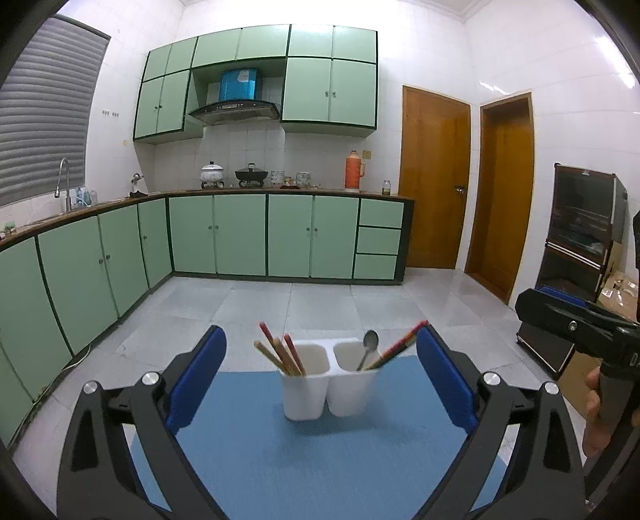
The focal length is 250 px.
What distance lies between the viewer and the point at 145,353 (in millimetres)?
1035

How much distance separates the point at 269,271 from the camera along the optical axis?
6.811 feet

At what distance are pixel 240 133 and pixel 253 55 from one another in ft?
2.765

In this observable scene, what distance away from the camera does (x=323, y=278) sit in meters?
2.111

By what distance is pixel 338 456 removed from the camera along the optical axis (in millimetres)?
281

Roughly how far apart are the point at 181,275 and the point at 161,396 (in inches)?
93.91

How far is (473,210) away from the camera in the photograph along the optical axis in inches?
94.64

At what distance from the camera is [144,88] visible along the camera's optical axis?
4.920ft

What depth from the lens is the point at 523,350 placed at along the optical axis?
46.86 inches

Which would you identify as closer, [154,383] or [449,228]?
[154,383]

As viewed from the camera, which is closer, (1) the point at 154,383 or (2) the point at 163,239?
(1) the point at 154,383

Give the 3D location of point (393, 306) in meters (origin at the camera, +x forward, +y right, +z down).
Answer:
(1.790, 0.535, 0.328)

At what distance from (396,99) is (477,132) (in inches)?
40.98

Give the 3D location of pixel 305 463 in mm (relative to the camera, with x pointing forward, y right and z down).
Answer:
(266, -24, 288)

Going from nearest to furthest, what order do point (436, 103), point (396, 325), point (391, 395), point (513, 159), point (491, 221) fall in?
1. point (391, 395)
2. point (396, 325)
3. point (513, 159)
4. point (436, 103)
5. point (491, 221)

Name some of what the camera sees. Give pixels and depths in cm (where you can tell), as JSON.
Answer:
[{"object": "blue mat", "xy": [320, 452], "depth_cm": 28.7}, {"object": "metal spoon", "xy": [370, 346], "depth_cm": 36.5}, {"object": "white two-compartment holder", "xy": [328, 384], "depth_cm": 32.1}, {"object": "dark cabinet", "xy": [580, 240]}]

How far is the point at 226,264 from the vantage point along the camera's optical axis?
2043mm

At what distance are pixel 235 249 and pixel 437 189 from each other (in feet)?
7.139
